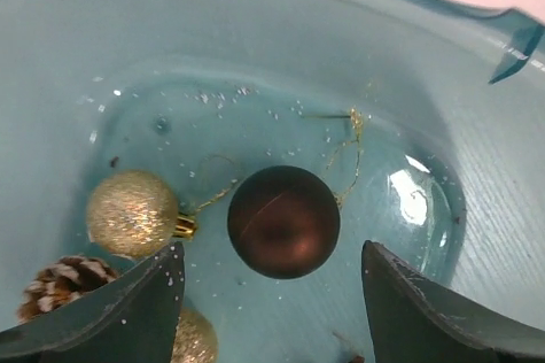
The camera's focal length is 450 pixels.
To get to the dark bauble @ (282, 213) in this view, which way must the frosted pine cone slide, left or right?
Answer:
Right.
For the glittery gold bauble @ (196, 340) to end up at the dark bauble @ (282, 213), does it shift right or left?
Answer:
Right.
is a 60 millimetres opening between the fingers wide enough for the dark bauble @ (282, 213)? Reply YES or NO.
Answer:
YES.
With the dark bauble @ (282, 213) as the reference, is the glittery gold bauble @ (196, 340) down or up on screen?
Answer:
Down.
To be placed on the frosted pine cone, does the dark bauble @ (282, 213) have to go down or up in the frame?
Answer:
Down.
